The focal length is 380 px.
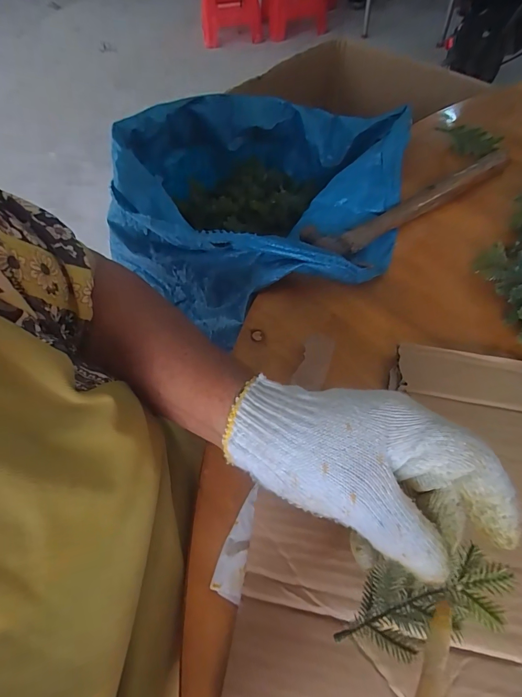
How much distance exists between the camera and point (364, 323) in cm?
36.1

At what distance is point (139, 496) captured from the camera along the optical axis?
22.3 cm

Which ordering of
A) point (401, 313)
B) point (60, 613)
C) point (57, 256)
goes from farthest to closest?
point (401, 313) → point (57, 256) → point (60, 613)

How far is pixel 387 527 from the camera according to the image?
0.592ft

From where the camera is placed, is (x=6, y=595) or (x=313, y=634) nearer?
(x=6, y=595)

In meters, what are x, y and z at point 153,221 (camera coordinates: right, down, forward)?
(-0.116, -0.137, 0.406)

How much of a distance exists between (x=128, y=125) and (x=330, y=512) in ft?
1.650

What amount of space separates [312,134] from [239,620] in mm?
584

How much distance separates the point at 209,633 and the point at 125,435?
14.7 centimetres

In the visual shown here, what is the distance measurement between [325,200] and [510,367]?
275mm

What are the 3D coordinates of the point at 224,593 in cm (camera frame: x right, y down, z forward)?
(-2.5, 16.3, 25.2)

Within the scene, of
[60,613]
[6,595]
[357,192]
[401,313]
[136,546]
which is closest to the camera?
[6,595]

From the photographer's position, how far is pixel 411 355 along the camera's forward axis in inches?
13.10

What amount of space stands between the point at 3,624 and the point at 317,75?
4.112ft

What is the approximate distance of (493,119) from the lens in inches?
22.11

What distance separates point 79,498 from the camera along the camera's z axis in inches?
7.22

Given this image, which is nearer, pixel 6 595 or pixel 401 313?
pixel 6 595

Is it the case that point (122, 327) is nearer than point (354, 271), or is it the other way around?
point (122, 327)

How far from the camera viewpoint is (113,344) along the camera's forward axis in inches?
10.28

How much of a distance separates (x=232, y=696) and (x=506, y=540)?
178 mm

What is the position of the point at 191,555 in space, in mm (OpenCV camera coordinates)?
(-49, 147, 269)

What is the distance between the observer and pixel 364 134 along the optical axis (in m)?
0.528

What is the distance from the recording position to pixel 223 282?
44.5 cm
